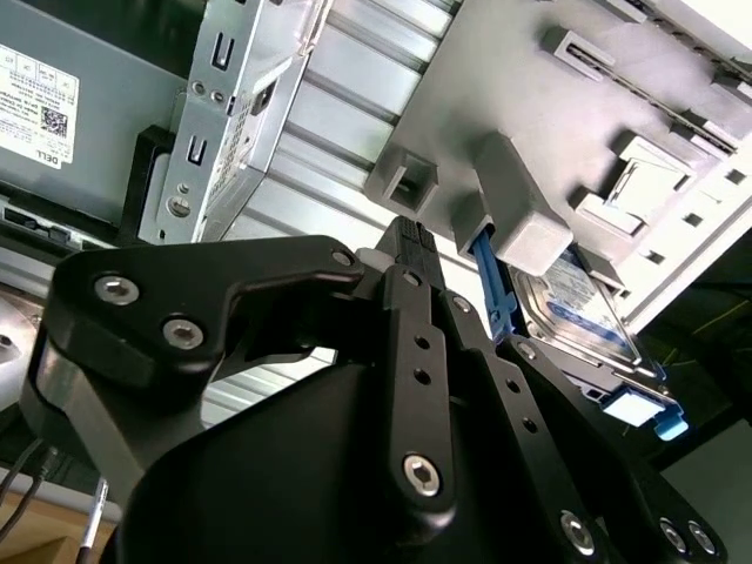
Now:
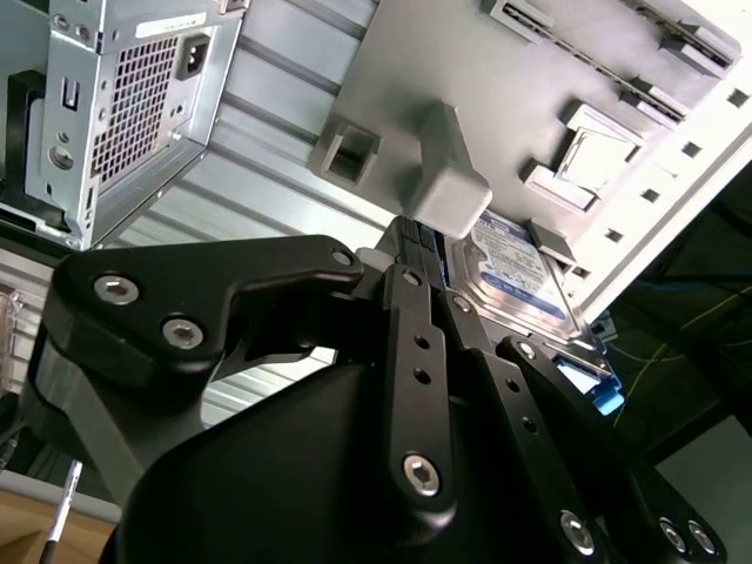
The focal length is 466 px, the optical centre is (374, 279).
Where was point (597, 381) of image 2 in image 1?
[661, 408]
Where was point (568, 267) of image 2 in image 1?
[616, 290]
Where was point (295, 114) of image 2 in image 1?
[353, 142]
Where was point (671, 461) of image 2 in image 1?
[680, 464]
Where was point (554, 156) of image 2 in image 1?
[603, 184]
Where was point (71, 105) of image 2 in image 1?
[195, 160]
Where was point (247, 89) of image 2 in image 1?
[308, 119]
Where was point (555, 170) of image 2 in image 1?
[605, 198]
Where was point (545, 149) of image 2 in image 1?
[595, 178]
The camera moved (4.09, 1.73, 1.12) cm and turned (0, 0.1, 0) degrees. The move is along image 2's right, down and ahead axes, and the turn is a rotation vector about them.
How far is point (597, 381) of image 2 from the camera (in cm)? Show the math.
Same point in image 1: (661, 408)
Lens distortion: small
Without the rotation = (661, 408) rotated by (0, -0.1, 0) degrees = (660, 408)
Parallax in x = 660 - 597 = 63 px
Pixels from centre = 660 - 374 = 286 px
Depth = (focal length * move right - pixels from centre * move ahead) / parallax = (466 * 4.09 - 286 * 1.12) / 63 = (1905.94 - 320.32) / 63 = 1585.62 / 63 = 25.2 cm
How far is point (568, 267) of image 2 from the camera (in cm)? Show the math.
Same point in image 1: (616, 290)
Lens distortion: small
Without the rotation = (616, 290) rotated by (0, -0.1, 0) degrees = (615, 290)
Parallax in x = 615 - 568 = 47 px
Pixels from centre = 615 - 374 = 241 px
Depth = (focal length * move right - pixels from centre * move ahead) / parallax = (466 * 4.09 - 241 * 1.12) / 47 = (1905.94 - 269.92) / 47 = 1636.02 / 47 = 34.8 cm
